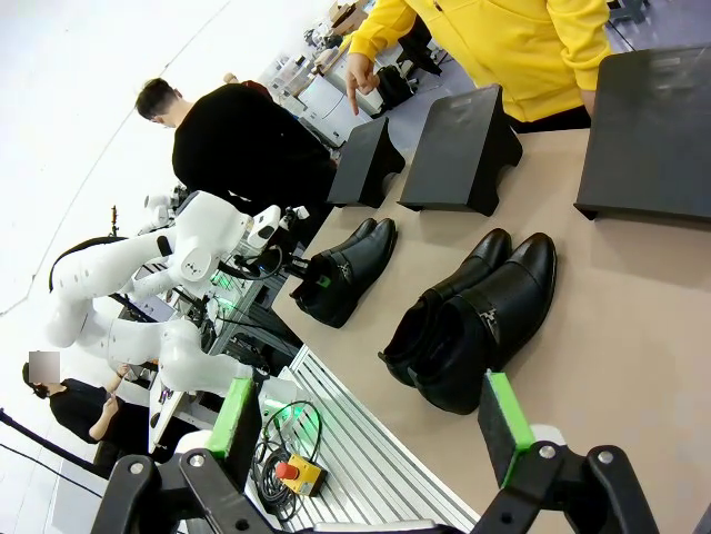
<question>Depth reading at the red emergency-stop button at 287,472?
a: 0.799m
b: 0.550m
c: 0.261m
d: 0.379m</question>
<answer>a: 0.799m</answer>
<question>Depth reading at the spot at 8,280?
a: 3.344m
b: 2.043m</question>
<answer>a: 3.344m</answer>
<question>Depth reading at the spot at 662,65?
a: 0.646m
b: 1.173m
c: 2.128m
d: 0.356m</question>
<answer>d: 0.356m</answer>
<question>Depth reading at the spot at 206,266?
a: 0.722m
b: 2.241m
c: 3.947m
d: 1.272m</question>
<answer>a: 0.722m</answer>
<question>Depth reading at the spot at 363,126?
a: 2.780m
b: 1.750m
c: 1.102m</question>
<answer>c: 1.102m</answer>
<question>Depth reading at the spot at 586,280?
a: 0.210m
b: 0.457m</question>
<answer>b: 0.457m</answer>
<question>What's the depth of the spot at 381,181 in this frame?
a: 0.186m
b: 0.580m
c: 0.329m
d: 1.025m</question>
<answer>d: 1.025m</answer>
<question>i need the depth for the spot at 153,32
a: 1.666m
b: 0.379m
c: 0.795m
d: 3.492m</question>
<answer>d: 3.492m</answer>
